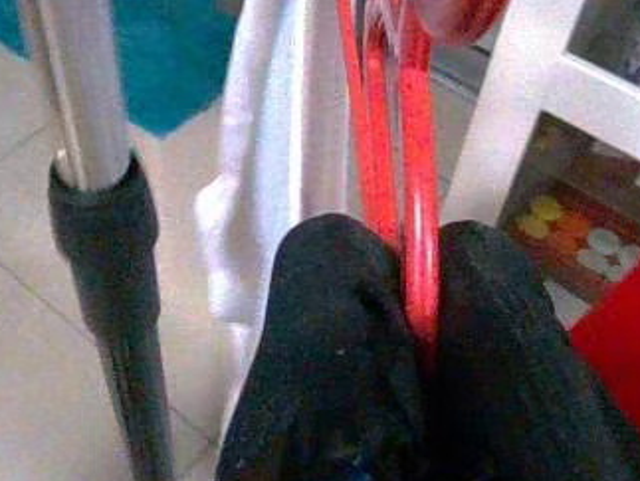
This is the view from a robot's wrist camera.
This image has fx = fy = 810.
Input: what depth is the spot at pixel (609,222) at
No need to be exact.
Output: approx. 958 millimeters
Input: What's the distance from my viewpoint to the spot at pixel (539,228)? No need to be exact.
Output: approx. 976 millimeters
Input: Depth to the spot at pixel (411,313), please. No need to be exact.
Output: approx. 78 millimeters
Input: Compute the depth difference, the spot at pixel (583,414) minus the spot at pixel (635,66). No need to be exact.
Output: approx. -699 millimeters
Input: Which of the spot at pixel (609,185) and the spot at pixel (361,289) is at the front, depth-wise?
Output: the spot at pixel (361,289)
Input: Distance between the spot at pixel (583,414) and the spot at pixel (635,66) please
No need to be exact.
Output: approx. 777 millimeters
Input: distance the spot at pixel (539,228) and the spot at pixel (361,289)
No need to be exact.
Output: approx. 939 millimeters
